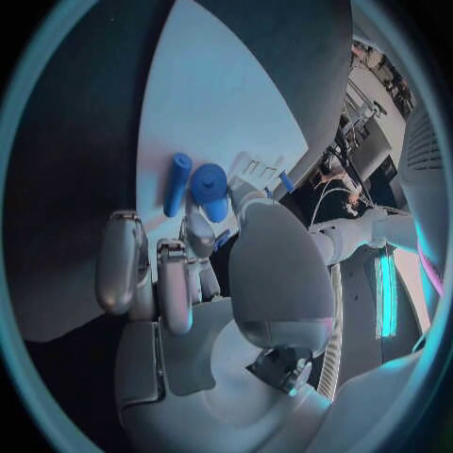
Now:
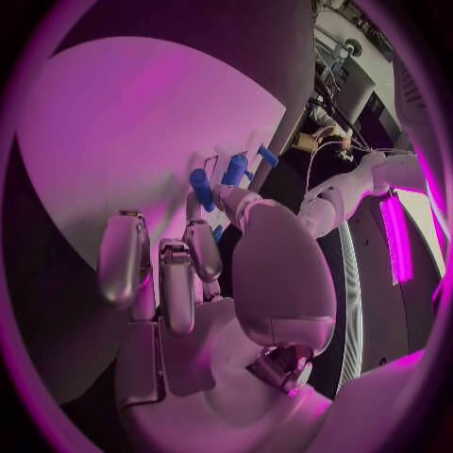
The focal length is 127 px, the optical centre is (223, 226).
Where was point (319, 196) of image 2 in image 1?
[321, 232]
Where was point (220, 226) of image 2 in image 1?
[227, 231]
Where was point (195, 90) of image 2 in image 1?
[262, 107]
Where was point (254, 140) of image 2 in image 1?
[281, 163]
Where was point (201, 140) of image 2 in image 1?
[251, 144]
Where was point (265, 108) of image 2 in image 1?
[295, 141]
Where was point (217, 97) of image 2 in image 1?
[271, 119]
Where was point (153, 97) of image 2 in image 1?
[242, 97]
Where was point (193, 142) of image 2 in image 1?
[246, 143]
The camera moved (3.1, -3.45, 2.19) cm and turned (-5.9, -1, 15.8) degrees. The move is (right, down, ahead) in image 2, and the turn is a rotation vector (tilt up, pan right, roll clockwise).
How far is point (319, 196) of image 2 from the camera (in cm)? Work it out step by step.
In image 1: (321, 232)
Lens distortion: too large to triangulate
Depth ~ 29.0 cm
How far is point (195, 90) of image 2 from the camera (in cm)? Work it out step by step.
In image 1: (262, 107)
Lens distortion: too large to triangulate
Depth ~ 6.7 cm
